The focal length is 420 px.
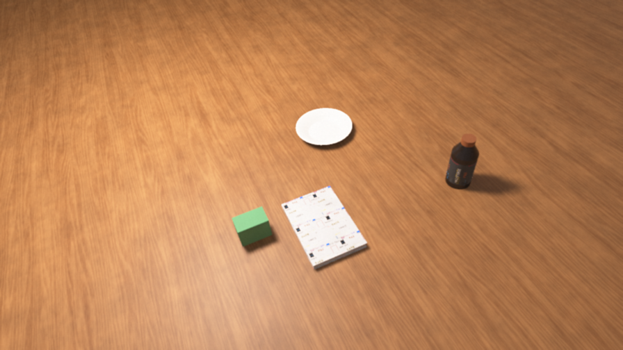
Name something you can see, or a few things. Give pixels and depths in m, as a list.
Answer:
- block (252,226): 0.872 m
- plate (323,126): 1.152 m
- bottle (462,162): 0.906 m
- book (323,227): 0.903 m

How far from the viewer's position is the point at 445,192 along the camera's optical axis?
964 mm

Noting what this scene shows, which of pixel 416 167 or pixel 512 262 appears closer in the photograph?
pixel 512 262

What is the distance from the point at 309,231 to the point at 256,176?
0.229m

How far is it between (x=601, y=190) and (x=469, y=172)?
0.301 m

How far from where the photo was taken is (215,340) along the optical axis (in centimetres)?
76.4

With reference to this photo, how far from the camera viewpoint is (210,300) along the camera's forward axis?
2.690 ft

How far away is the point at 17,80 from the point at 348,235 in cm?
131.7

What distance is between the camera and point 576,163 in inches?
39.23

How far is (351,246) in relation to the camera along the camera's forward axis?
86.4 centimetres

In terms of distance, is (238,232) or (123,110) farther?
(123,110)

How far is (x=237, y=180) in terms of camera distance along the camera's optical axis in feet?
3.408

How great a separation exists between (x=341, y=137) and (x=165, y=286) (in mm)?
556

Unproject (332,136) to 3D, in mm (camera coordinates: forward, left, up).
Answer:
(1122, -55, 104)

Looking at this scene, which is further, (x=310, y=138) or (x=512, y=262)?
(x=310, y=138)

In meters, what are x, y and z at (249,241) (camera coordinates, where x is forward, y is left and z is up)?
(0.898, 0.134, -0.143)

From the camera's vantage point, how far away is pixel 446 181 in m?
0.984

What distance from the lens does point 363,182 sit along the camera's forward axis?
39.50 inches
